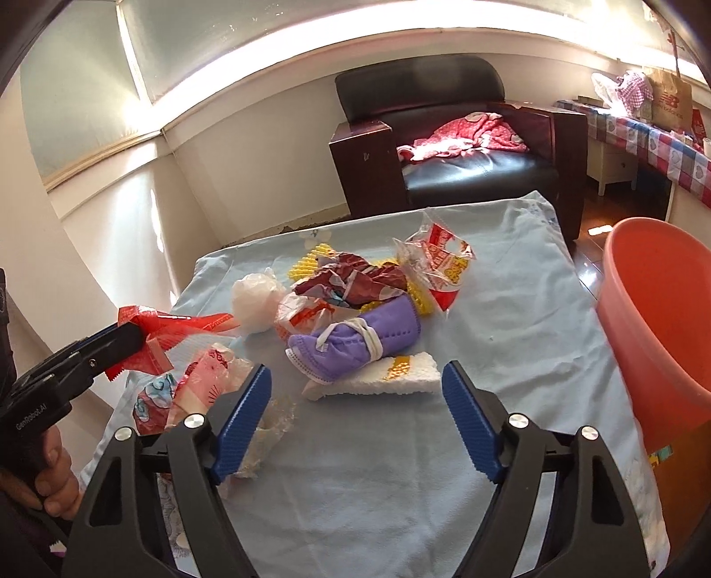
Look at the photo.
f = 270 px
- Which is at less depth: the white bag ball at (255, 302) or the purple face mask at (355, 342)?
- the purple face mask
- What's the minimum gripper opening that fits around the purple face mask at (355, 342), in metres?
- around 0.035 metres
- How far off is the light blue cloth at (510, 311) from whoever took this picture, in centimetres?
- around 20.1 centimetres
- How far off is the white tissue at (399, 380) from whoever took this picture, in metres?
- around 0.168 metres
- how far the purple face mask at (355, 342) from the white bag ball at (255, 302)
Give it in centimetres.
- around 11.1 centimetres
